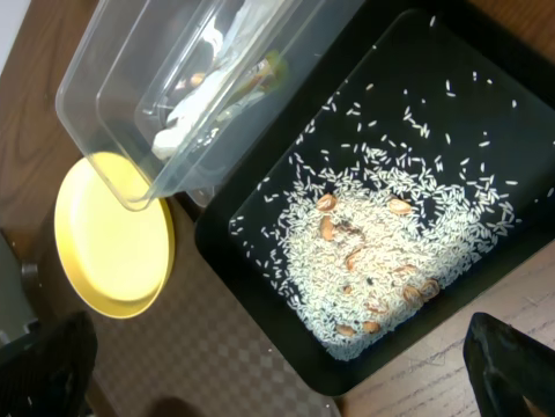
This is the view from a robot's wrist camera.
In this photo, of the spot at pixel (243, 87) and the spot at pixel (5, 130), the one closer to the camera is the spot at pixel (243, 87).
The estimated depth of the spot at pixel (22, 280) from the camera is 517 millimeters.
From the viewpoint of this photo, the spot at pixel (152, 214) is 402 millimeters away.
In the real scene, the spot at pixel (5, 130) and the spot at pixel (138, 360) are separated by 373 millimeters, point to point.
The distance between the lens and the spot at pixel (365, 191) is 298 millimeters.
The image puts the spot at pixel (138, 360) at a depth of 441 millimeters.
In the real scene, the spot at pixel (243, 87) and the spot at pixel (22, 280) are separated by 462 millimeters, point to point.
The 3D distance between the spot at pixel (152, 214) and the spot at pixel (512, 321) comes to 339 millimeters.
